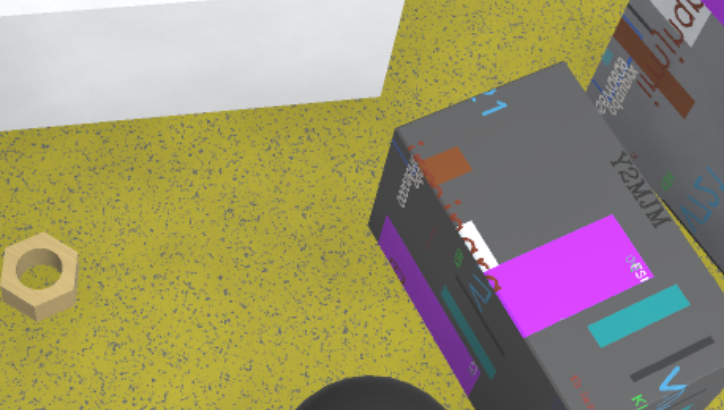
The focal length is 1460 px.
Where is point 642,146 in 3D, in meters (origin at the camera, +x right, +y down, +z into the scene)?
(0.110, -0.023, 0.573)

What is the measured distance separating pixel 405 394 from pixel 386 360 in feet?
0.228

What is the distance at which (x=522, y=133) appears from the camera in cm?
49.9

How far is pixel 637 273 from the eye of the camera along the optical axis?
479mm

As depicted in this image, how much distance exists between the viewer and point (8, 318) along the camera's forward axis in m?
0.522

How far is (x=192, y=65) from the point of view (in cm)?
54.2

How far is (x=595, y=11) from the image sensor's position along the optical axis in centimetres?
62.1

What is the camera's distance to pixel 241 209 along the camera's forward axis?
55.5 cm

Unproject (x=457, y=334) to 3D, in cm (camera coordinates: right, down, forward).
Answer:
(3.4, 4.6, 51.5)

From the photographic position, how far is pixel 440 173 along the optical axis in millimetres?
488

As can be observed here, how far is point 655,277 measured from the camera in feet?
1.573
